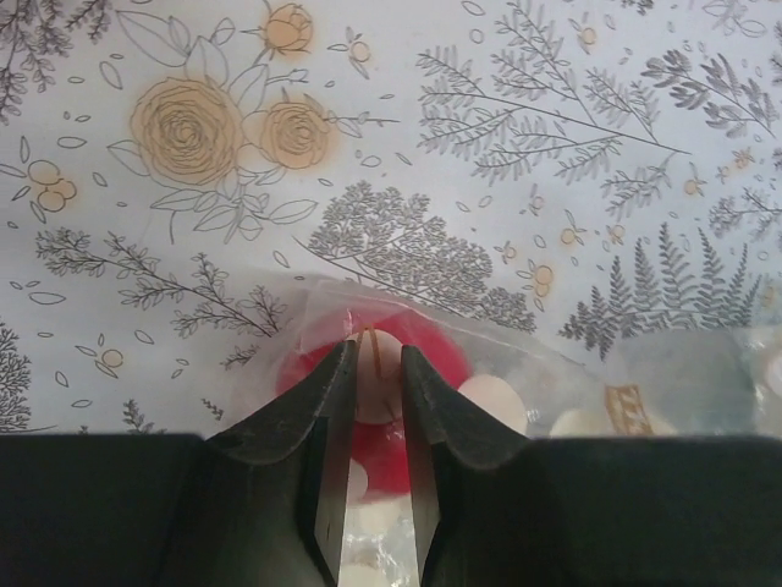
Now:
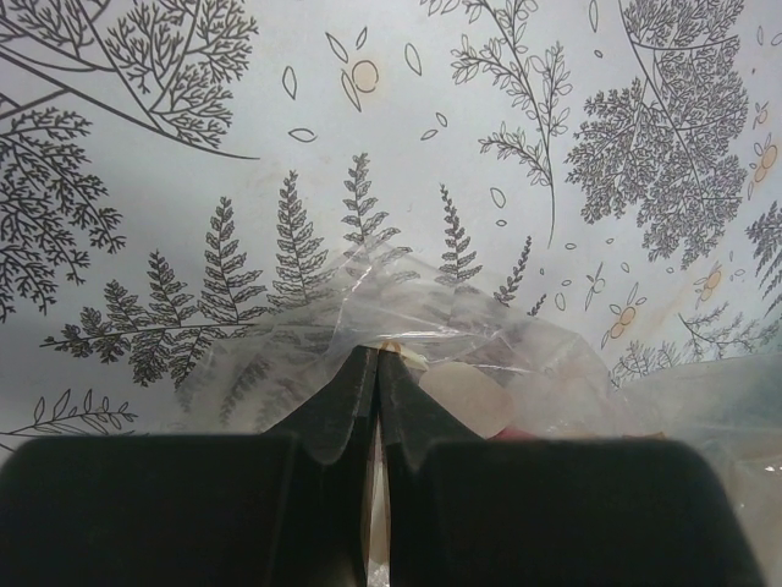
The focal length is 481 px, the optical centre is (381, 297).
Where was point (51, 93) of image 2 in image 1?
out of view
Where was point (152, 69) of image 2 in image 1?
out of view
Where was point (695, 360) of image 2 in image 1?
hidden
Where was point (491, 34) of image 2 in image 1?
[198, 302]
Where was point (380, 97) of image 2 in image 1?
[129, 365]
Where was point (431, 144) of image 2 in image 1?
[181, 378]
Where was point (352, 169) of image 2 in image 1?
[126, 411]
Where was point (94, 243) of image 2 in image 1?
out of view
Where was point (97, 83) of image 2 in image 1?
out of view
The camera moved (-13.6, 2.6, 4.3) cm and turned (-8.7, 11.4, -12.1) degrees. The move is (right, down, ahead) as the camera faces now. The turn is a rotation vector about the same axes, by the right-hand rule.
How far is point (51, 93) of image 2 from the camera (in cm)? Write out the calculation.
Match in image 1: out of view, so can't triangulate
Estimated depth ≈ 9.3 cm
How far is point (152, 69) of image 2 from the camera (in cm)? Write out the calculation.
Match in image 1: out of view, so can't triangulate
Estimated depth ≈ 9.9 cm
